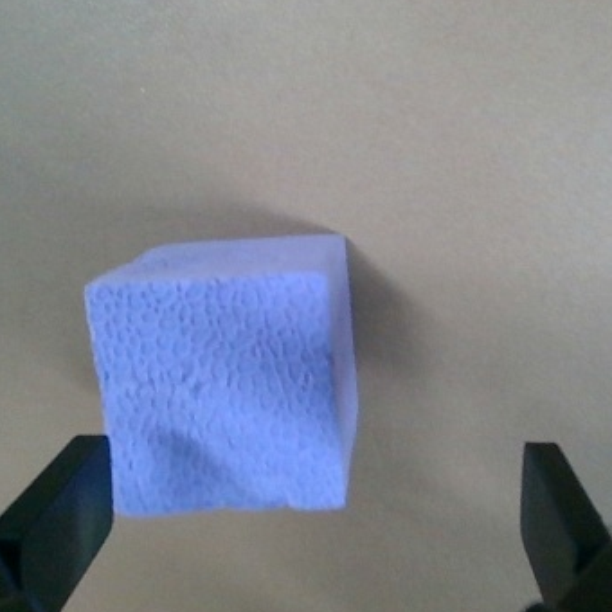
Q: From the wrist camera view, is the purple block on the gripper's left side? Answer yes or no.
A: Yes
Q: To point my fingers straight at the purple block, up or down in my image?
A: up
